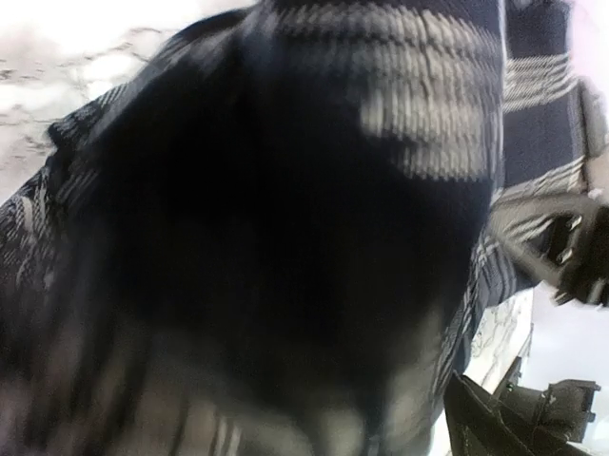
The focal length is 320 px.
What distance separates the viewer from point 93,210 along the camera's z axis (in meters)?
0.081

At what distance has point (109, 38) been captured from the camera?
80mm

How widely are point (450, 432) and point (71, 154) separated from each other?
0.148m

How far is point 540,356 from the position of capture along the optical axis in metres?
0.504

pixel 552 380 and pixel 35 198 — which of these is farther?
pixel 552 380

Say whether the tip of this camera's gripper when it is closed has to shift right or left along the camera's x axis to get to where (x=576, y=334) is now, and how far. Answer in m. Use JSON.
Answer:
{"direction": "right", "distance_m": 0.504}

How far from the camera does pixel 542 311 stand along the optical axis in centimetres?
50.0

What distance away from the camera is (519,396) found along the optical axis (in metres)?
0.353

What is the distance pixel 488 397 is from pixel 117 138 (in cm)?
13.2

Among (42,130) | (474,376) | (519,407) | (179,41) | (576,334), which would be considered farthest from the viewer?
(576,334)

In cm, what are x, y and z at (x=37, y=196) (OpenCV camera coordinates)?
(-8.0, -1.1, 7.0)

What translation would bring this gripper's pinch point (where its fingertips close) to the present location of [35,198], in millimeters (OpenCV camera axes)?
(-82, -64, -23)

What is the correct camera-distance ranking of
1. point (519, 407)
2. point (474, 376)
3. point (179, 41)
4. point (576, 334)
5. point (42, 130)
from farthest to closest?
point (576, 334)
point (519, 407)
point (474, 376)
point (179, 41)
point (42, 130)

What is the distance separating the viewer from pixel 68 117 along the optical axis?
7.5cm

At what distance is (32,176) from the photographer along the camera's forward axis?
0.069m

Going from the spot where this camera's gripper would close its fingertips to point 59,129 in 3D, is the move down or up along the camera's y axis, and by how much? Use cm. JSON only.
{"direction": "up", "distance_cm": 8.5}

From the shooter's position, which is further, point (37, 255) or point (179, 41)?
point (179, 41)

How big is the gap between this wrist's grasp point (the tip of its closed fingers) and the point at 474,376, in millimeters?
269

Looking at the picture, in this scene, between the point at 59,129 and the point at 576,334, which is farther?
the point at 576,334

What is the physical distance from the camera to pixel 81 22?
72 millimetres

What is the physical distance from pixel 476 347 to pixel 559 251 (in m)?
0.194

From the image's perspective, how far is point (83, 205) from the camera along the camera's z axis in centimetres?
8.0

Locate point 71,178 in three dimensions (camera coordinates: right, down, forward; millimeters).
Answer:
(-72, -17, 77)

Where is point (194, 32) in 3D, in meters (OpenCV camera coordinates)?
(-0.041, -0.072, 0.094)

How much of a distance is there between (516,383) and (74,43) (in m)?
0.624
